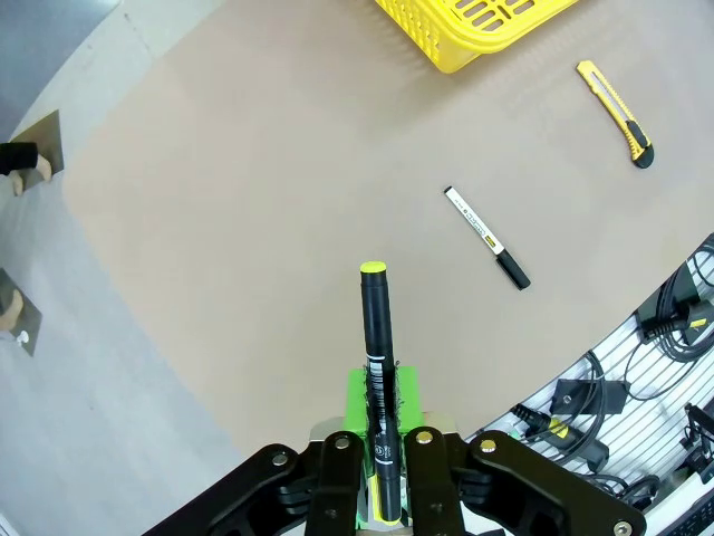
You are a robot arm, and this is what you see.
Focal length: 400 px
Q: Find the distance between the point at <417, 265> and the camera. In inches, please.
A: 16.8 inches
Q: Find the distance between the pen located at <375, 335> and the camera. In inches, please.
A: 5.4 inches
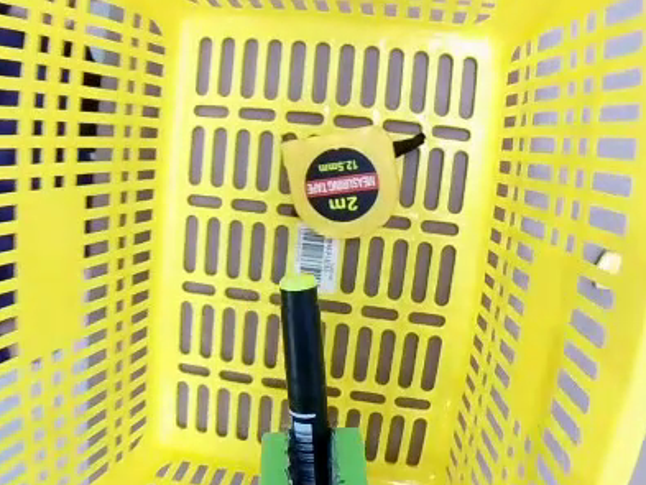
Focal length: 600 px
Q: Find the distance between the point at <470, 385> and the camera. In inches, please.
A: 12.8 inches
Q: Find the distance between the small round yellow-and-black tape measure located at <337, 183> and the camera. In inches, please.
A: 12.3 inches
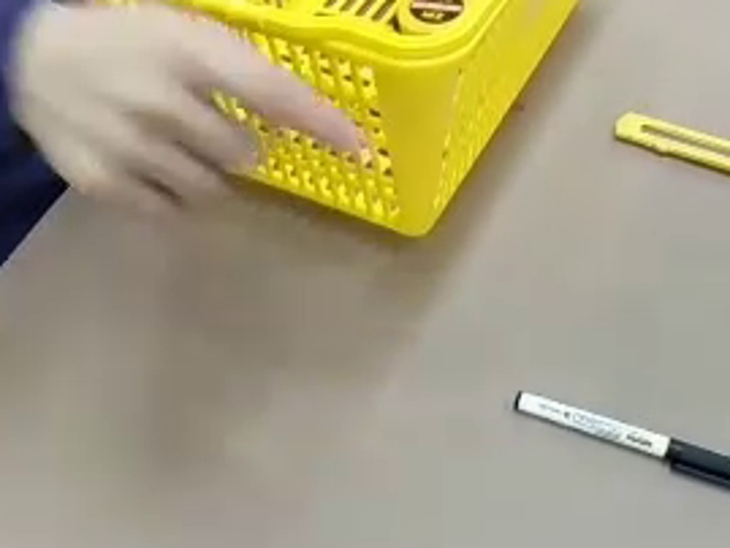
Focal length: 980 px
Q: Find the distance between the point at <709, 467> and the camera. In inches, please.
A: 19.5 inches
Q: Find the distance between the marker located at <636, 440> and the camera. In inches, please.
A: 20.1 inches
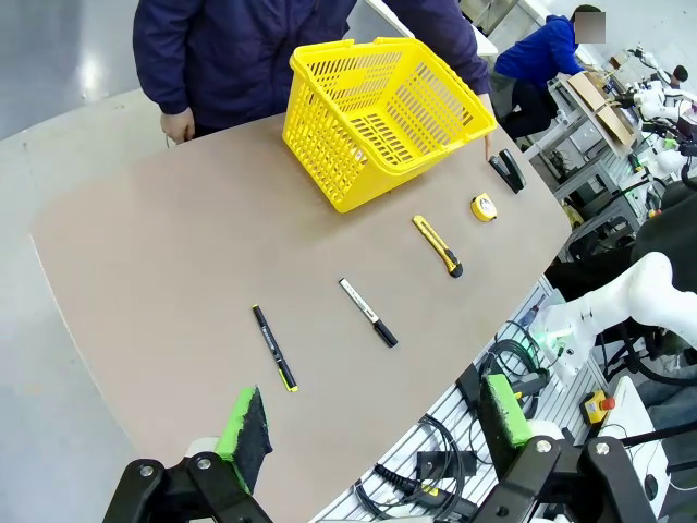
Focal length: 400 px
Q: Find the distance between the pen located at <276, 347> and the camera. In inches, please.
A: 21.3 inches
Q: Find the distance between the point at <461, 150> and the camera. In inches, please.
A: 36.8 inches
